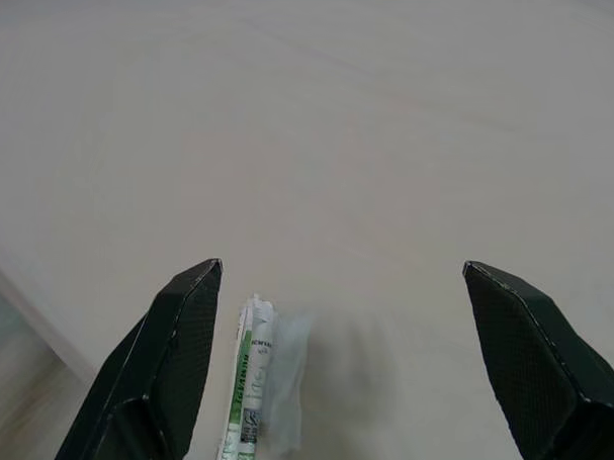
The z-distance from the camera to the tube at column 252, row 377 is twelve inches.
Between the point at column 591, row 448 and the point at column 497, row 396, the more distant from the lens is the point at column 497, row 396.
The distance from the camera to the point at column 536, row 453 is three inches.
Judging by eye, the point at column 265, row 330 is thirteen inches from the camera.
The distance between the lens and the point at column 560, row 425 is three inches.
As the crow flies, the tube at column 252, row 377 to the point at column 591, row 448 is ten inches.
The point at column 174, row 428 is at a depth of three inches.
